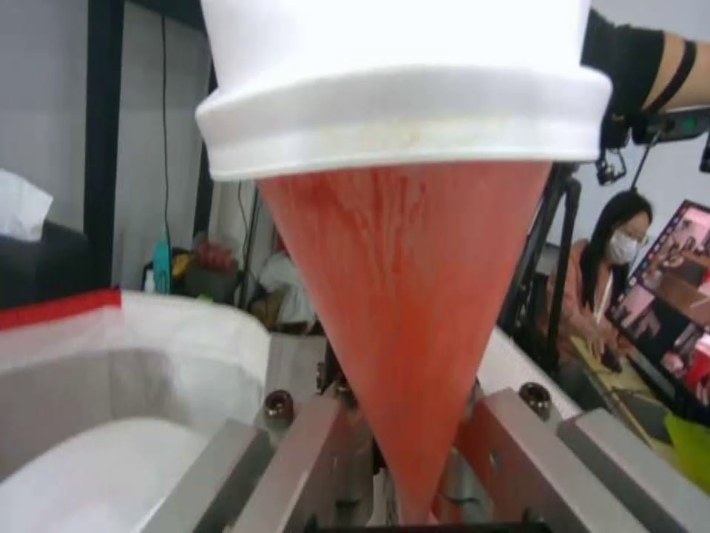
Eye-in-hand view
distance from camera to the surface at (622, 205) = 1745 mm.
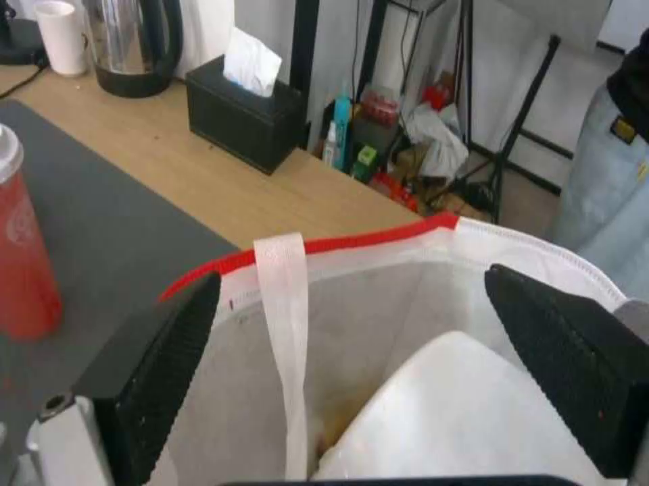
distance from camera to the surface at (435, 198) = 1899 mm.
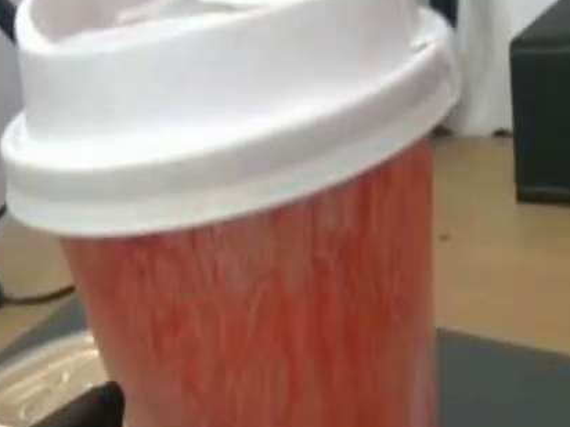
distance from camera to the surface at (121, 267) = 111 mm.
